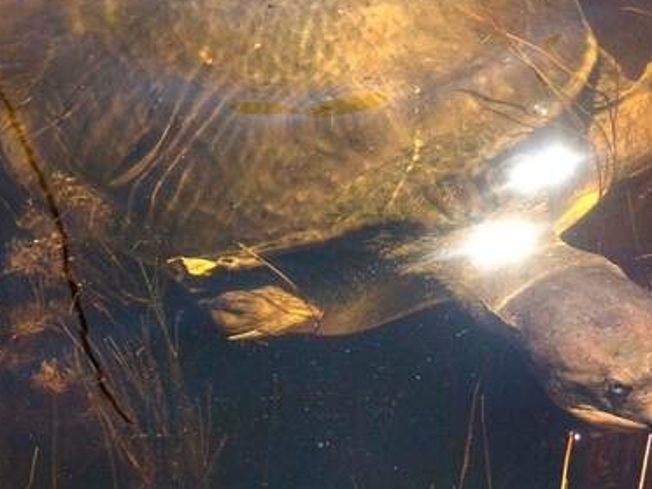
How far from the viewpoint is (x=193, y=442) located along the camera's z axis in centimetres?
305

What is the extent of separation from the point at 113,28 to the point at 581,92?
1290 mm

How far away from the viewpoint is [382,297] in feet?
10.2

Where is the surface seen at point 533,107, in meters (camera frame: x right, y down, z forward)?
(0.57, -0.38, 2.95)

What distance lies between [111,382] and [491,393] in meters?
1.06

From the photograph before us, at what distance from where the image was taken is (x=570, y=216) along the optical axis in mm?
3100

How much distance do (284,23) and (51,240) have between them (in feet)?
2.96

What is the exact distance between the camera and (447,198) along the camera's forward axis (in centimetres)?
298

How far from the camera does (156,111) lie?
2.80 metres

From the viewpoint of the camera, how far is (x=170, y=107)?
2795 mm

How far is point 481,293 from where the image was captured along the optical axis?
305cm

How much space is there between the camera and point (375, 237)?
3007 millimetres

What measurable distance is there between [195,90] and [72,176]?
0.43 metres

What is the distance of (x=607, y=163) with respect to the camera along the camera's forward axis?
3.06 meters

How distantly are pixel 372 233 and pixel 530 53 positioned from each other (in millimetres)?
657

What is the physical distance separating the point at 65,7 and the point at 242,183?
0.67 m

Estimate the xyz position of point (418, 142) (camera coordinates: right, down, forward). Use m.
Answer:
(0.24, -0.27, 2.82)

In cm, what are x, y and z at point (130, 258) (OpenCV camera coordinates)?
(-53, 3, 300)
